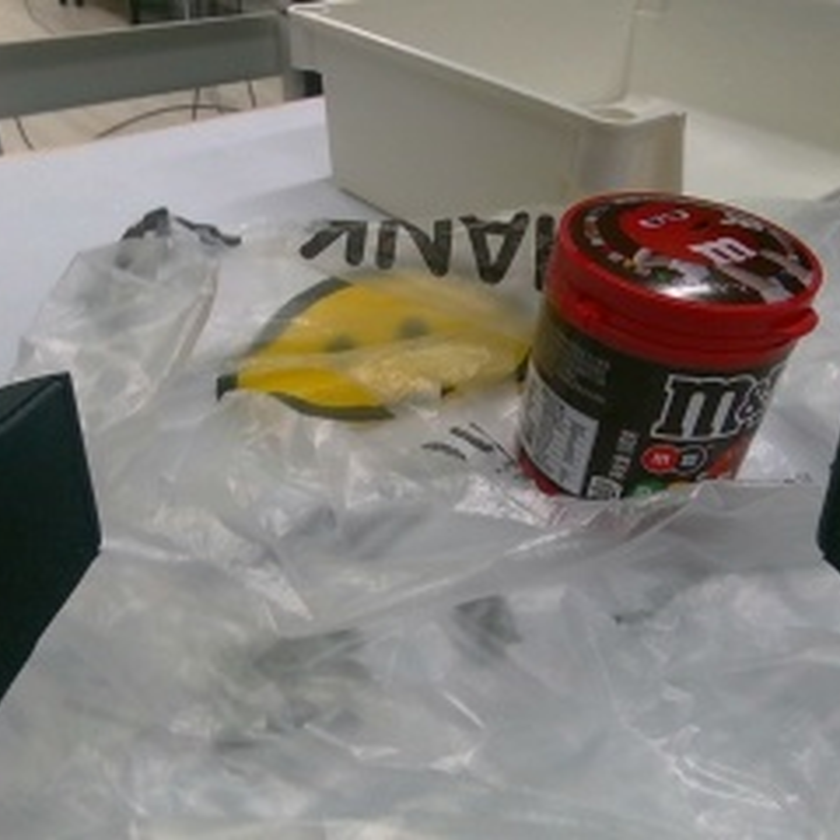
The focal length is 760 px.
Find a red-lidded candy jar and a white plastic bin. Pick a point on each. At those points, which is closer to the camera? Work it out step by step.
Red-lidded candy jar: pixel (659, 344), depth ≈ 17.4 cm
White plastic bin: pixel (645, 89), depth ≈ 52.3 cm
Comparison: 17.4 < 52.3
Answer: red-lidded candy jar
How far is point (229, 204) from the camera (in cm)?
36.9
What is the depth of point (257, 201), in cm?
37.3
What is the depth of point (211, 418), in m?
0.216
